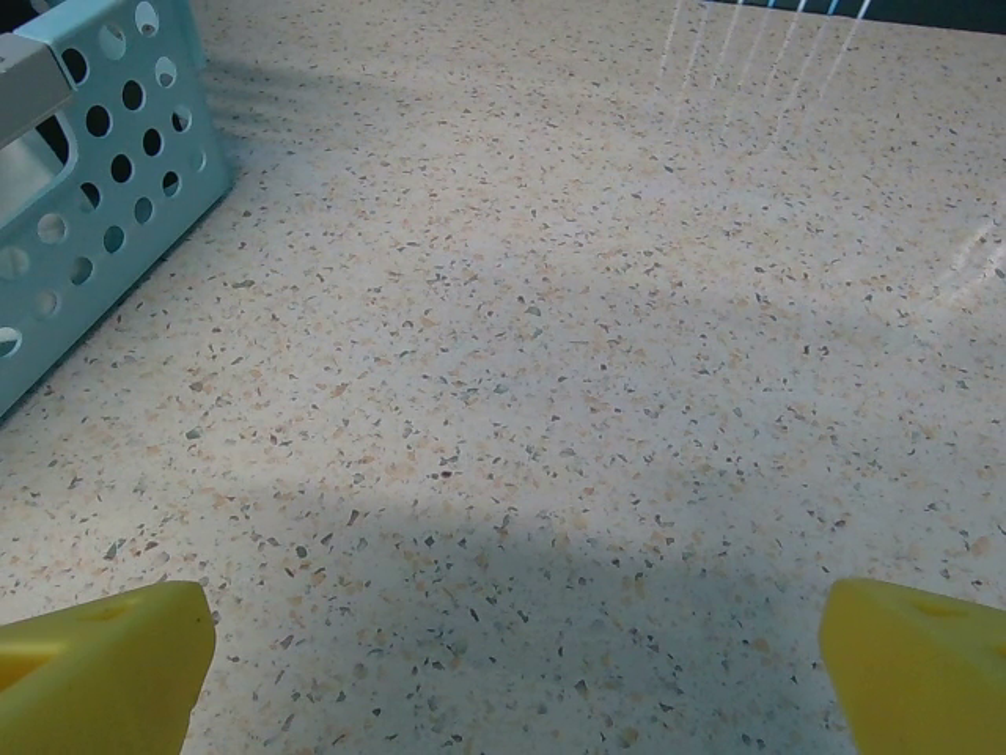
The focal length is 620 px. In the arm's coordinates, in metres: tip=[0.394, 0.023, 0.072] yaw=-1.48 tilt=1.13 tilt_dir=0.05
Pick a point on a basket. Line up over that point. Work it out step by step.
Basket: pixel (145, 172)
Going straight down, the gripper lands at: (494, 698)
Error right in the image ~ -0.116 m
Error up in the image ~ 0.146 m
Image right, in the arm's axes = (cos(yaw), sin(yaw)) = (cos(-1.48), sin(-1.48)) = (0.091, -0.996)
Image up, in the arm's axes = (-sin(yaw), cos(yaw)) = (0.996, 0.091)
Move = error right * image right + error up * image up = -0.116 * (0.091, -0.996) + 0.146 * (0.996, 0.091) = (0.135, 0.129) m
Target = tip + move = (0.394, 0.023) + (0.135, 0.129) = (0.529, 0.152) m
Length of the move = sqrt(0.135**2 + 0.129**2) = 0.187 m
Lined up before the move (within 0.02 m)? 0.187 >= 0.02, so no
